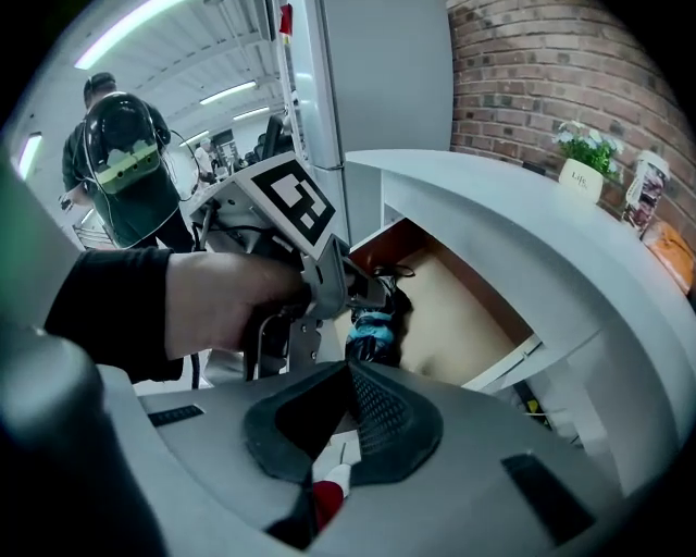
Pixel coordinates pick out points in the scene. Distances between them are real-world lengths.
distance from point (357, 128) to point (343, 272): 540 millimeters
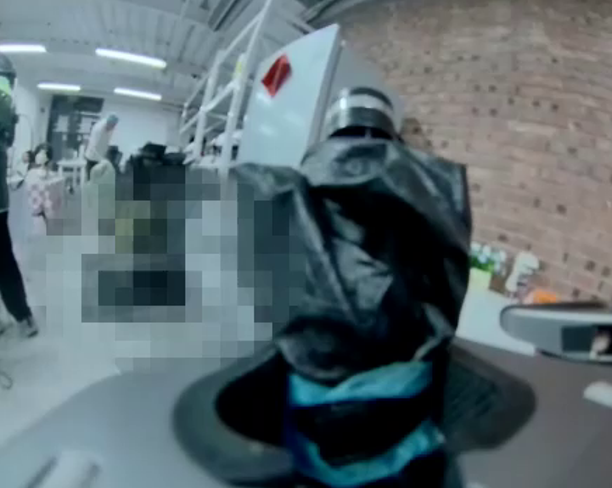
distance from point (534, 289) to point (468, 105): 830 millimeters
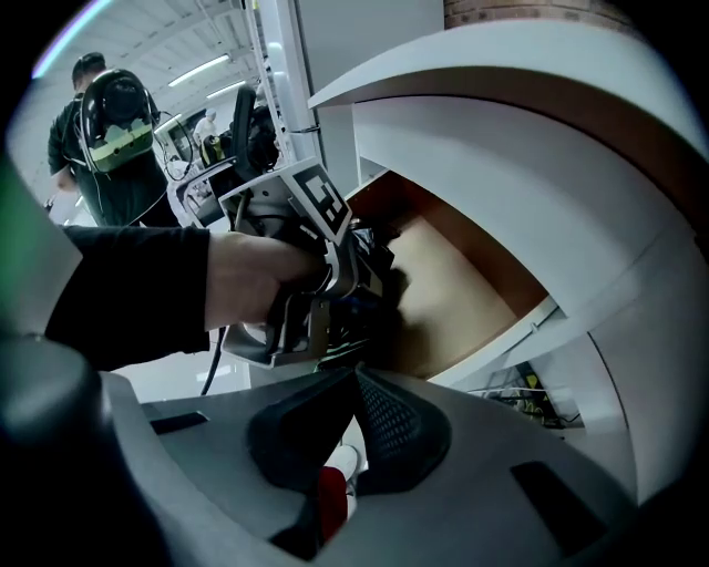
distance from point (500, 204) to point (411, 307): 186 millimeters
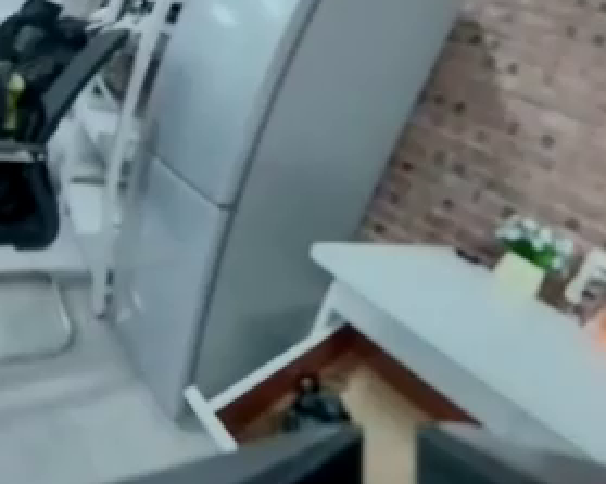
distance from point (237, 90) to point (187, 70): 248 millimeters
